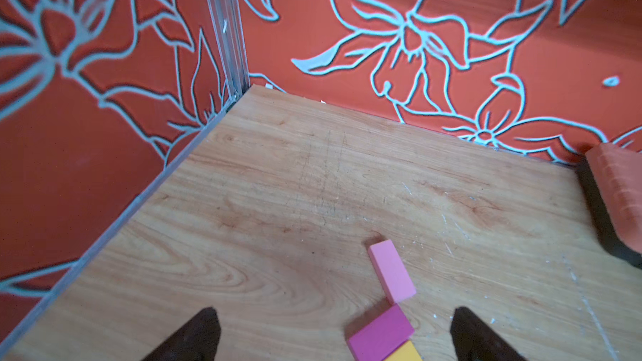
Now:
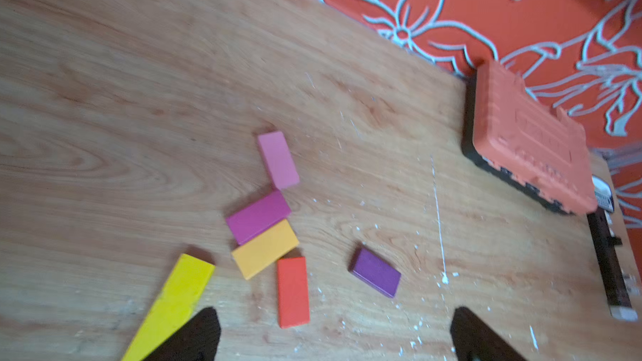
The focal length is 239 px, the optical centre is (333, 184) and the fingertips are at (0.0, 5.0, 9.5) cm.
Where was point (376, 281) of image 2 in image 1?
out of view
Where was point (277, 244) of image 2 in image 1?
out of view
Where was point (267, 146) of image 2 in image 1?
[380, 256]
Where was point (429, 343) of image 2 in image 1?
out of view
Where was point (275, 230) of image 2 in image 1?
[401, 356]
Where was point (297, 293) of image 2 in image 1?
out of view
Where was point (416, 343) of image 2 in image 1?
out of view
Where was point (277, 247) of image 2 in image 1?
out of view
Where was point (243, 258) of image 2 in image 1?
out of view
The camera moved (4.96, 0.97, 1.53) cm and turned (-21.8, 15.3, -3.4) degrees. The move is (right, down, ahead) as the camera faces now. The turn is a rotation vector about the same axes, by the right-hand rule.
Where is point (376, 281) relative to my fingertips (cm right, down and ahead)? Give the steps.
Match in image 1: out of view, so can't triangulate
Depth by eye ≈ 27.1 cm
Right of the camera ≈ 4.9 cm
Down from the camera ≈ 10.3 cm
Offset = (right, down, depth) - fingertips = (4.9, 10.3, 27.1) - (0.0, 5.0, 9.5) = (4.9, 5.3, 17.6) cm
Would closing now pinch that exact spot? no
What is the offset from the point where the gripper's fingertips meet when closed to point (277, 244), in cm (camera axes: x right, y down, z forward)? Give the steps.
Match in image 1: out of view, so can't triangulate
Depth by eye ≈ 24.1 cm
Right of the camera ≈ -5.7 cm
Down from the camera ≈ 5.6 cm
Offset = (right, down, depth) - fingertips = (-5.7, 5.6, 24.1) - (0.0, 5.0, 9.5) = (-5.7, 0.6, 14.6) cm
Would closing now pinch that exact spot? no
